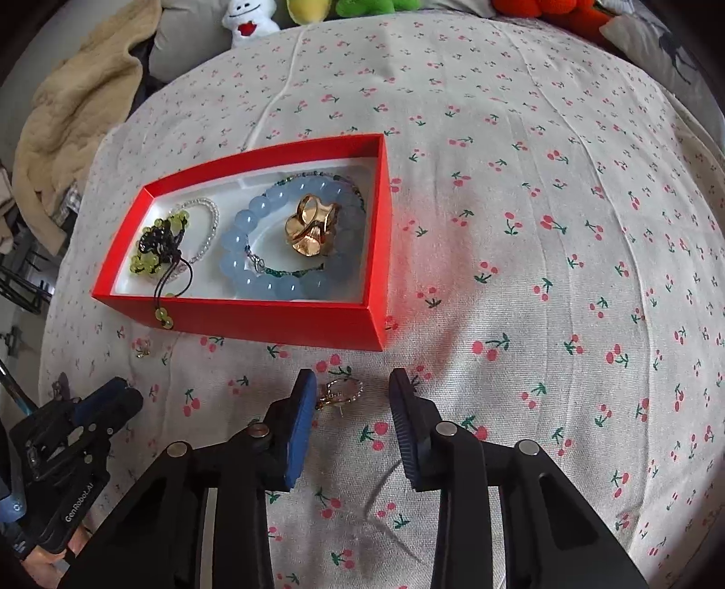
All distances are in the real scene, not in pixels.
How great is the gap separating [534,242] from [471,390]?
3.51 inches

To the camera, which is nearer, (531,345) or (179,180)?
(531,345)

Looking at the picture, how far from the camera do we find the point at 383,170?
11.0 cm

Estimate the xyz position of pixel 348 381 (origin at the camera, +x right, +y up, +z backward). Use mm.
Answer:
(-3, -37, -131)

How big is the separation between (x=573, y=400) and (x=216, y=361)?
0.195 metres

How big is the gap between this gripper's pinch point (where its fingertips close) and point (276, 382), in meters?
0.044

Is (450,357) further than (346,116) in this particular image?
No

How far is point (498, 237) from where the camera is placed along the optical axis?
0.136 meters

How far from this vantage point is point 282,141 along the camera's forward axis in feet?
0.679

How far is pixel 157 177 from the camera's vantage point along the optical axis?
245 mm

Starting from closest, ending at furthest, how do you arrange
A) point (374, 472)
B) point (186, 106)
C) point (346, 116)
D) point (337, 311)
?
point (337, 311)
point (374, 472)
point (346, 116)
point (186, 106)

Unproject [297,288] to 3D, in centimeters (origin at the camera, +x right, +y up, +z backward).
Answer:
(-2.3, 0.7, -11.0)

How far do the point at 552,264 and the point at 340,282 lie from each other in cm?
11.5

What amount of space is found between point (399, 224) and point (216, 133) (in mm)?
245

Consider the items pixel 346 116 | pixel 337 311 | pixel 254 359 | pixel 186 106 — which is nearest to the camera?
pixel 337 311

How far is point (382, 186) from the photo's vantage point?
10.6cm

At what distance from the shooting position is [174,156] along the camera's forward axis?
24.7 cm

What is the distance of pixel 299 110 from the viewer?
0.212m

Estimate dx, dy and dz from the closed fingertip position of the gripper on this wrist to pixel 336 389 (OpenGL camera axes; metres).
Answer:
(-0.010, -0.004, -0.001)

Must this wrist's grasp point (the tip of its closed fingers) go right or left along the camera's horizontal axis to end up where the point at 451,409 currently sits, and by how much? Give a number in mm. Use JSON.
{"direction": "right", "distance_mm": 42}

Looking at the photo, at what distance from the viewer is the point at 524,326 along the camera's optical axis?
116 mm

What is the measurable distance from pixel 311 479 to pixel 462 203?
0.172 metres

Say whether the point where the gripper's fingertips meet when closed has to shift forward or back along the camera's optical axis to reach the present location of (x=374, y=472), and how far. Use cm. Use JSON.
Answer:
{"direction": "back", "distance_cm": 2.1}

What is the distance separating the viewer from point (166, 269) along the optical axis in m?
0.127

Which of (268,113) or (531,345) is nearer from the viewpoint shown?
(531,345)

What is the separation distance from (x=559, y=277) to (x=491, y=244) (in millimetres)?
43

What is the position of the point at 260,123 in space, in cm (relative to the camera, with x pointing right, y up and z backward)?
(-9.4, 18.2, -22.1)
